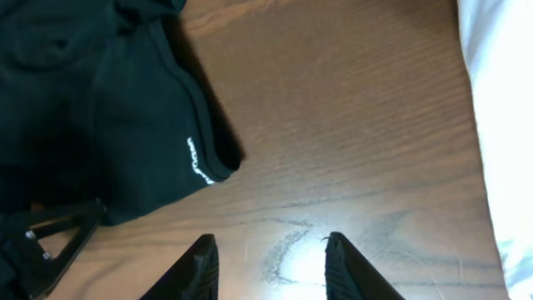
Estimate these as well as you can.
> Is it a move to the right to line the TCP up with the black garment at column 73, row 113?
No
> Quick check: fingertips to the black garment at column 73, row 113, along the approach axis, how far in centimeters?
25.1
